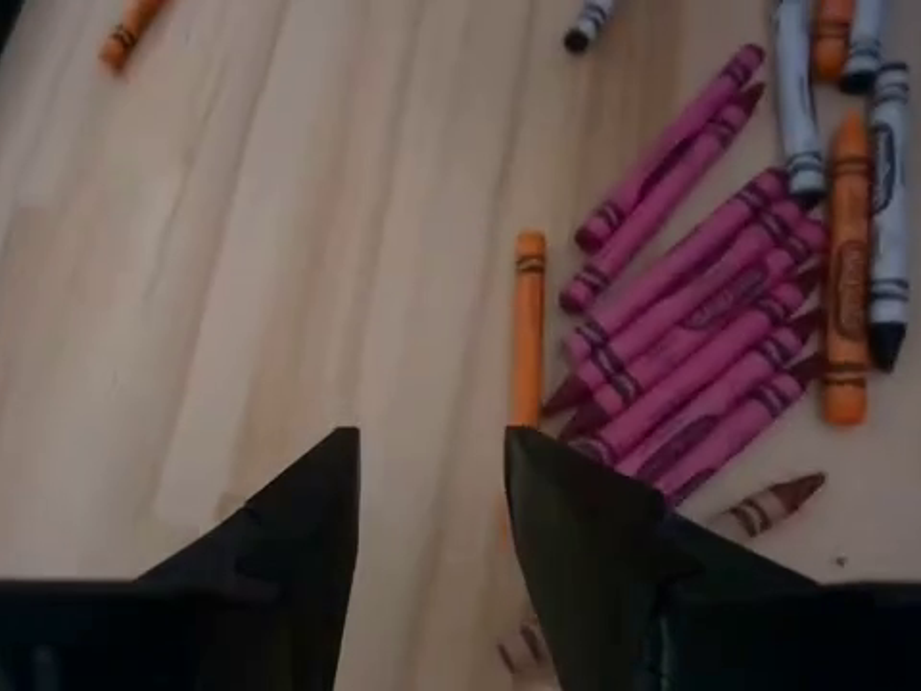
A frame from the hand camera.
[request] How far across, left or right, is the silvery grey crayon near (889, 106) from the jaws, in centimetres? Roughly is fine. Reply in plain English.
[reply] To be in line with the silvery grey crayon near (889, 106), the fingertips should slide 13 cm right.
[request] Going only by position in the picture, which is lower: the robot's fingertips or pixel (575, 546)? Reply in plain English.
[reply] Pixel (575, 546) is lower in the picture.
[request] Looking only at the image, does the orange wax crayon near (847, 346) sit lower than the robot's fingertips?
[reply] No.
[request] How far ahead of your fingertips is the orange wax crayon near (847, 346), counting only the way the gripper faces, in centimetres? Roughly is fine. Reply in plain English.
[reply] Moving straight along its axis, the tool tip reaches the level of the orange wax crayon near (847, 346) after 5 cm.
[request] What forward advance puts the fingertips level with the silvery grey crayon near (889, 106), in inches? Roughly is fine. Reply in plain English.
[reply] Measured along the approach axis, the fingertips are short of the silvery grey crayon near (889, 106) by 4 in.
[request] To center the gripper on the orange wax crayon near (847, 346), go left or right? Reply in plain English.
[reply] With respect to the fingers, the orange wax crayon near (847, 346) is located on the right.
